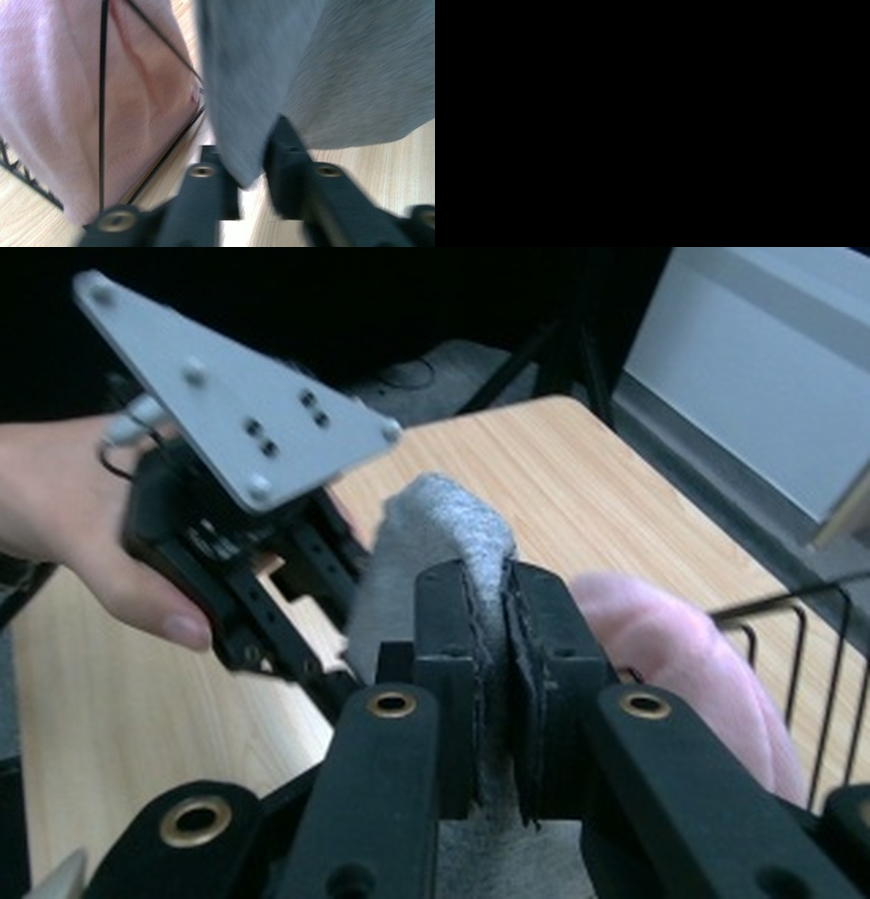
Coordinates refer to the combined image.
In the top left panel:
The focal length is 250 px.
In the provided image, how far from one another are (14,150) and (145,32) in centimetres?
10.6

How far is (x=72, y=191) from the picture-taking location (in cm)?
18.2

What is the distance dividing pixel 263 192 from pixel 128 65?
16.9cm

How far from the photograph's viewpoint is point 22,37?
0.11m

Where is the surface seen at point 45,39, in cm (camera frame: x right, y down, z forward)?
(-8.0, -3.9, 11.7)

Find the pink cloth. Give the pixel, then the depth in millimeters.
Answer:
(38, 83), 125 millimeters

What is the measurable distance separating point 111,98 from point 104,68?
0.03m

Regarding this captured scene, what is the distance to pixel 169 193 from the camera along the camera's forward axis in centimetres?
24.6

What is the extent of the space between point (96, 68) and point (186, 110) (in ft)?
0.45

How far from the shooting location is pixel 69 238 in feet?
0.73

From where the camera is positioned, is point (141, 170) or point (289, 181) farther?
point (141, 170)

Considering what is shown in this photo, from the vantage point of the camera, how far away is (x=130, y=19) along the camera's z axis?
0.516ft

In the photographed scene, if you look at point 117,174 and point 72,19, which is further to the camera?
point 117,174

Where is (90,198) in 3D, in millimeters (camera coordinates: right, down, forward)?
(-99, 59, 198)

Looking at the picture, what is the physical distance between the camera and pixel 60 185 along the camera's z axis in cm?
17.3

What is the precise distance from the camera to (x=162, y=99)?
9.03 inches

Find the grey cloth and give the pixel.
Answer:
(326, 66)

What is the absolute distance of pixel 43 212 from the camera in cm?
23.6
